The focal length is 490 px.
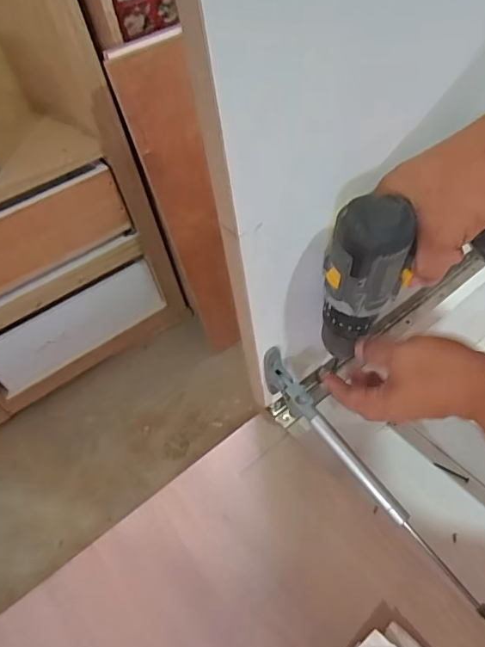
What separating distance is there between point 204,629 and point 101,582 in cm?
9.3

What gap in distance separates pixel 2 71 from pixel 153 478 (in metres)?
1.053

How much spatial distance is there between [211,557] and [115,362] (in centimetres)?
122.3

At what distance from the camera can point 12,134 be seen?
1233mm

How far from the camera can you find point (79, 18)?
3.692 feet

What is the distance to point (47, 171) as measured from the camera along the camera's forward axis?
1240 millimetres

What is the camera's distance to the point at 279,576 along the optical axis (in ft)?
1.248

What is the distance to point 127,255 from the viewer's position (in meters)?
1.459

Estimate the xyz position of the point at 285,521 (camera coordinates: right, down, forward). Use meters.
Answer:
(0.038, 0.175, 0.410)

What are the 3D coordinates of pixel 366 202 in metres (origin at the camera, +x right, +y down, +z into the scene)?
(0.088, -0.080, 0.345)

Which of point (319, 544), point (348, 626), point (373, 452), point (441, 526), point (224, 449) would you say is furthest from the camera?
point (373, 452)

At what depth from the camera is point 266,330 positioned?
1.377ft

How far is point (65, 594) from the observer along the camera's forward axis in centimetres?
39.3

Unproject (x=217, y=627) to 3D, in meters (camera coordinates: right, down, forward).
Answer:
(-0.019, 0.238, 0.362)

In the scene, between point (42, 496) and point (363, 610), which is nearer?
point (363, 610)

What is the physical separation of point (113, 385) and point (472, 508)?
3.900 feet

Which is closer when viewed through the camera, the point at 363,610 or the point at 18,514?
the point at 363,610

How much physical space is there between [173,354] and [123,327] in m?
0.169

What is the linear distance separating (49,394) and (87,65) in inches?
33.86

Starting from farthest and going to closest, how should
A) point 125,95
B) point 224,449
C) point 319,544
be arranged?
point 125,95
point 224,449
point 319,544

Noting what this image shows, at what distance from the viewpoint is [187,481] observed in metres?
0.442

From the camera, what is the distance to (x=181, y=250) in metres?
1.351
